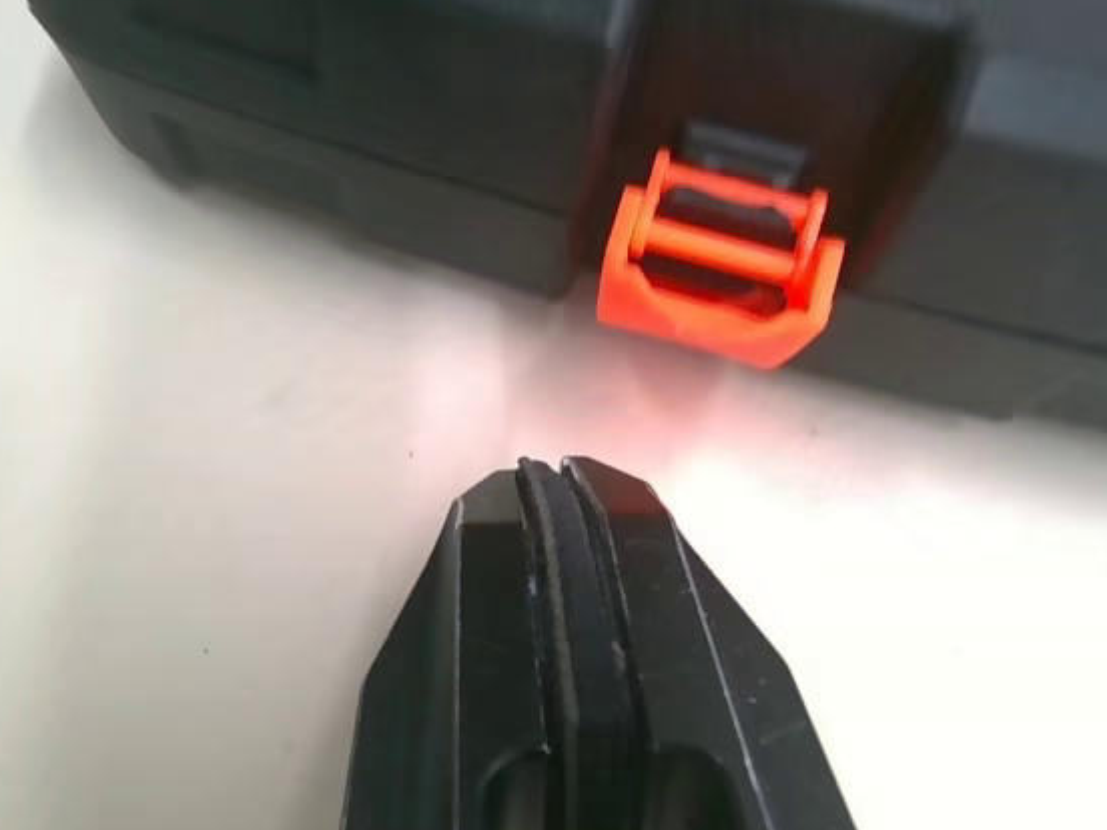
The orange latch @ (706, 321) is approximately 2.6 cm in width.
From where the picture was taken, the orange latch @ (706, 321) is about 9.2 cm away.
